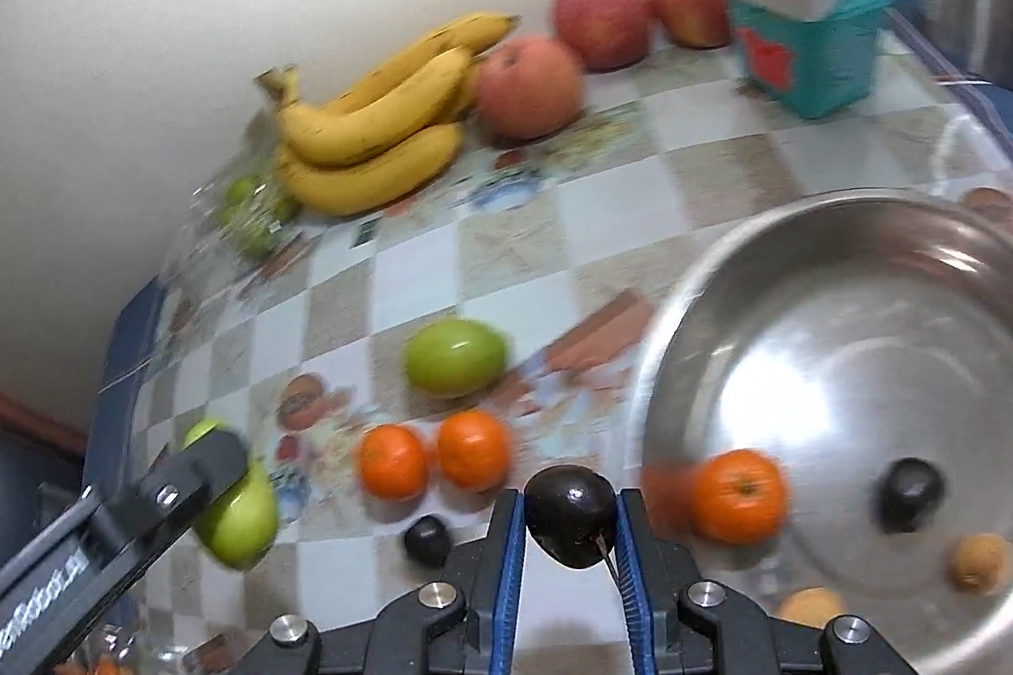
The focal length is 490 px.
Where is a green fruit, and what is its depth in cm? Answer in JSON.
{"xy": [453, 354], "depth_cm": 22.3}
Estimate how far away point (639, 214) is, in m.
0.249
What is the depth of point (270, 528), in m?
0.133
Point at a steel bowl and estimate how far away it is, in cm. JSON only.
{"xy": [849, 333], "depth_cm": 19.2}
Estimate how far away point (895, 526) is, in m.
0.160
